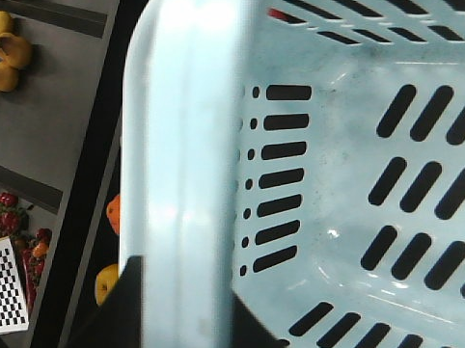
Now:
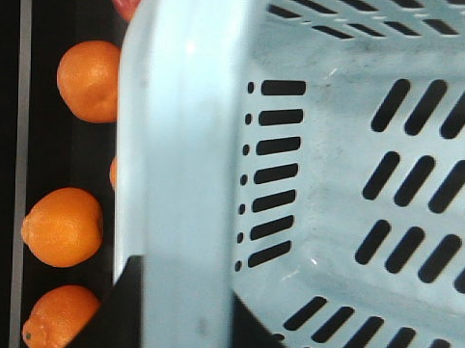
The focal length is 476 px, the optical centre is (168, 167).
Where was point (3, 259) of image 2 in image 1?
[96, 165]
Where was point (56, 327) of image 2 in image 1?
hidden
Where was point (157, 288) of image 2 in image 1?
moved
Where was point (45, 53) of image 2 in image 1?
hidden
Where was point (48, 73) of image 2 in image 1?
hidden
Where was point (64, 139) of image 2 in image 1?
hidden
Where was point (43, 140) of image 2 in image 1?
hidden
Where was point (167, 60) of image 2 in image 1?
moved
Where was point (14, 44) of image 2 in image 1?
[140, 8]
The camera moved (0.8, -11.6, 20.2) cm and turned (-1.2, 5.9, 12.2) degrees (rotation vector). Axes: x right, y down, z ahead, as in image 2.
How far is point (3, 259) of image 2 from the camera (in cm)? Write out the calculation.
Match in image 1: (96, 165)
Lens distortion: small
Corrected for the turn = (96, 165) rotated by (1.2, -5.9, -12.2) degrees = (45, 176)
Disparity in y = 176 - 259 = -83 px
Pixels from centre = 176 - 167 = 9 px
Depth = (focal length × move down - pixels from centre × move ahead) / disparity = (476 × (-11.6) - 9 × 20.2) / (-83) = (-5521.6 - 181.8) / (-83) = -5703.4 / (-83) = 68.7 cm
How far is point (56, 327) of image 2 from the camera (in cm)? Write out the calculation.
Match in image 1: hidden, so can't triangulate
Estimated depth ≈ 54.7 cm
